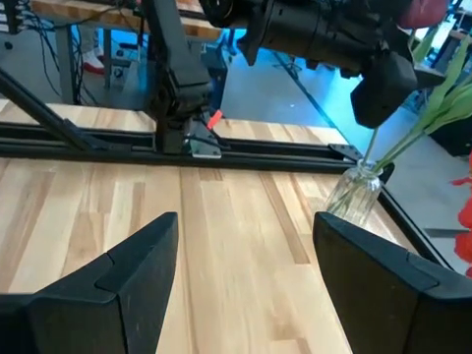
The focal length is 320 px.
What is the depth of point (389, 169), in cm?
62.6
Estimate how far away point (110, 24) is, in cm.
141.3
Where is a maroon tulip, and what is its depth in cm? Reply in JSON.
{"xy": [420, 19], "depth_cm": 29.5}
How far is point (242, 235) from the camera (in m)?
0.444
